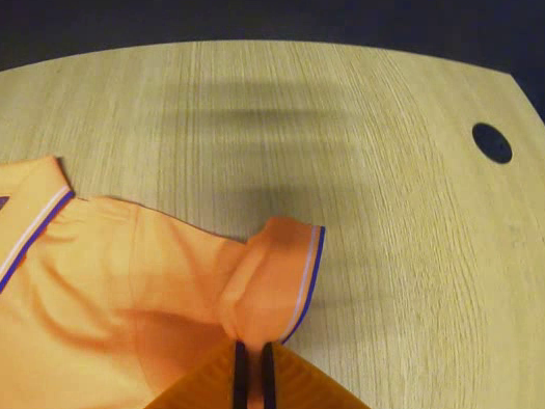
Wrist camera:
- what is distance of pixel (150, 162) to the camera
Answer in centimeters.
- It's 23.1 centimeters away.
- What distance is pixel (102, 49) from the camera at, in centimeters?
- It's roughly 28.2 centimeters from the lens.
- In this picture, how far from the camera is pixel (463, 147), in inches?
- Roughly 10.9 inches.
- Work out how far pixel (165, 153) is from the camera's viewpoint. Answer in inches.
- I'd estimate 9.3 inches.
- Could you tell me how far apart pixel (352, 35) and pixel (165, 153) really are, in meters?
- 0.234 meters or so.
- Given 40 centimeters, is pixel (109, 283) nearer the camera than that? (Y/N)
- Y
